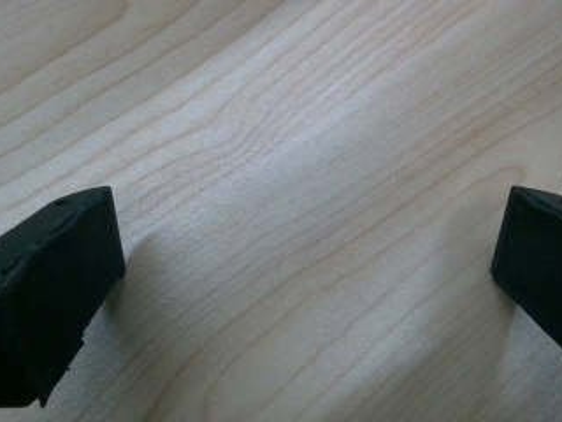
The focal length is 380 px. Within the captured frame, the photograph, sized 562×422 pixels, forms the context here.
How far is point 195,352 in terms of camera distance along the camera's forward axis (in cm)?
8.8

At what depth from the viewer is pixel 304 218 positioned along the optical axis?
10.1 centimetres

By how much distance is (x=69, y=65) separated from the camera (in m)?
0.119

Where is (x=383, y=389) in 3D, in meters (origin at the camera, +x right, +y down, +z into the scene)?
(0.023, 0.040, 0.085)

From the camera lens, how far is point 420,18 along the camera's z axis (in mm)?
129

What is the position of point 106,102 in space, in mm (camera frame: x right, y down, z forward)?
(-53, -32, 114)

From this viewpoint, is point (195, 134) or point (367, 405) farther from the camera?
point (195, 134)

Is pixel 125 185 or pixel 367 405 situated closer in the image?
pixel 367 405

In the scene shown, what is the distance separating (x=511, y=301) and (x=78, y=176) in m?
0.118

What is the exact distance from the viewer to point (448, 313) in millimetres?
92

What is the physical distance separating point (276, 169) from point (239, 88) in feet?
0.099

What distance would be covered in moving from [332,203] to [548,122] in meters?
0.072

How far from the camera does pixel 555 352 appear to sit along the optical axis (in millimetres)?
88

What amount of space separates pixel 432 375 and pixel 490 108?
8.0cm

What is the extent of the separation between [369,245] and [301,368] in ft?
0.113

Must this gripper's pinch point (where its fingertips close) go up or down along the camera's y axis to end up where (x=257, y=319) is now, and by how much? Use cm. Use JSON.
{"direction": "down", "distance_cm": 2.4}

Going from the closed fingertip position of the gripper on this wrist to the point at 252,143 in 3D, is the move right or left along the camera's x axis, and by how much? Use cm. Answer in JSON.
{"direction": "left", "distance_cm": 1.8}

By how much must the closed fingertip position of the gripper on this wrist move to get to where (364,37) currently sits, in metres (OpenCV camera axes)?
(0.018, -0.059, 0.014)

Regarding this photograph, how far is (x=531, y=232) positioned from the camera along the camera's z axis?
0.074 meters

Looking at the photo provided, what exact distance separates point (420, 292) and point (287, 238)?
0.117 feet

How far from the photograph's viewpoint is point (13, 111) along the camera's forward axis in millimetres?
113

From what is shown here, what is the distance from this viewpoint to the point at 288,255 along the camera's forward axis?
0.097m

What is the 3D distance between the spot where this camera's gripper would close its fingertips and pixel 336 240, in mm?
15

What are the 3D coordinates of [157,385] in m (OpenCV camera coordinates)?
(-0.028, 0.039, 0.085)
